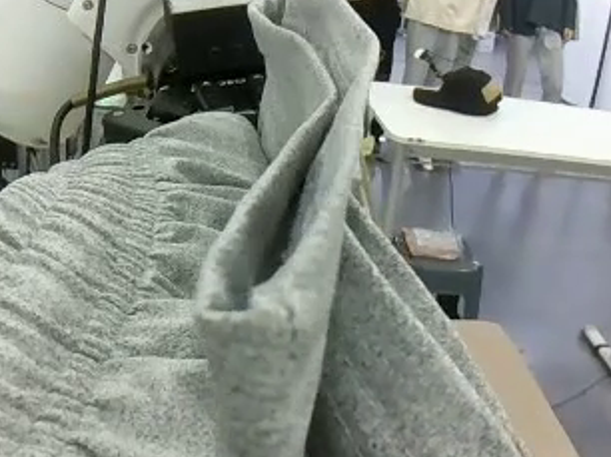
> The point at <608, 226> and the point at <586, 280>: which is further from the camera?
point at <608, 226>
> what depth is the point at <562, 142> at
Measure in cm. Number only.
192
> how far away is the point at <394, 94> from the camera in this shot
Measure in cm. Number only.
211
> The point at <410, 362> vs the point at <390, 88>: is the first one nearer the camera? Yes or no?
Yes
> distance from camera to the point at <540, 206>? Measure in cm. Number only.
386
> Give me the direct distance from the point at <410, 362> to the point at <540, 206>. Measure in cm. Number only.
397
